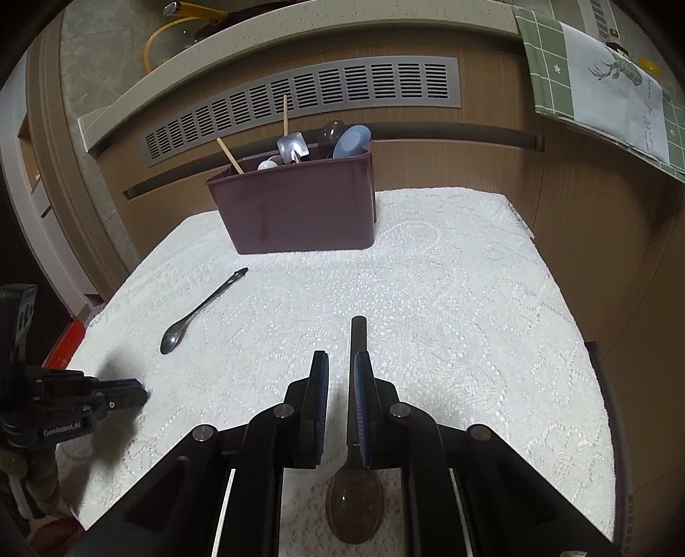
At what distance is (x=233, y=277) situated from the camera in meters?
0.284

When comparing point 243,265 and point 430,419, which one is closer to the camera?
point 430,419

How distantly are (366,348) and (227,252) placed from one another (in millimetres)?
243

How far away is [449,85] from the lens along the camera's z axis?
0.277 m

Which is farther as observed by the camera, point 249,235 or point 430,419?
point 249,235

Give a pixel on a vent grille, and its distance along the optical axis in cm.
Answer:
(300, 98), 32.5 cm

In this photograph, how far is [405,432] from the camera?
0.067 meters

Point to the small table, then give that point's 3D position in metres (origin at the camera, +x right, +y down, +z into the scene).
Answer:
(493,322), at (0.123, 0.034, 0.188)

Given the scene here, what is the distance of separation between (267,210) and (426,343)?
0.682ft

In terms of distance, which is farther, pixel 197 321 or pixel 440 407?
pixel 197 321

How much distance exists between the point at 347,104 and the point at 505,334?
0.351m

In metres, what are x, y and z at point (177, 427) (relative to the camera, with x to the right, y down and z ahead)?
(-0.127, 0.113, 0.150)

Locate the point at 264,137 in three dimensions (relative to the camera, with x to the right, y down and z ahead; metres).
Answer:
(-0.125, -0.229, 0.371)

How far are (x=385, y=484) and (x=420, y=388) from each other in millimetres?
68

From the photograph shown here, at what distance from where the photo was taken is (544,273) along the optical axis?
21.1 centimetres

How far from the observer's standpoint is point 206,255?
33.8 cm

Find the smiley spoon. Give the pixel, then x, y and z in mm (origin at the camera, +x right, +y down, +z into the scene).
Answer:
[172,336], at (-173, 57, 224)

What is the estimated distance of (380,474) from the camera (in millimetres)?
120

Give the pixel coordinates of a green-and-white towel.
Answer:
(600, 85)

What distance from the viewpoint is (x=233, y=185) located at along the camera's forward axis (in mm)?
256

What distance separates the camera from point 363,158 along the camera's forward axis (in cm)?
22.7
